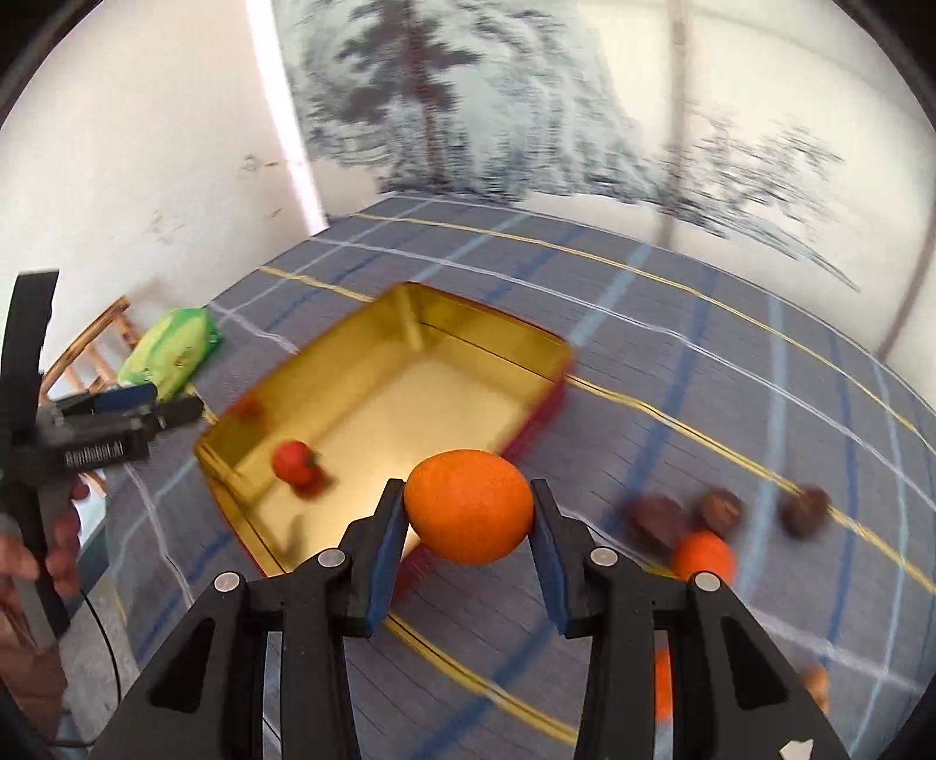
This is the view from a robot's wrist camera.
To grasp the orange near (x=469, y=502), what opening width is needed? Roughly is fine.

37 mm

What distance separates the small red fruit near (x=297, y=468) from the orange near (x=469, y=502)? Roughly is fine.

168 mm

what depth is the orange near (x=469, y=502) at
Roughly is fine.

97 mm

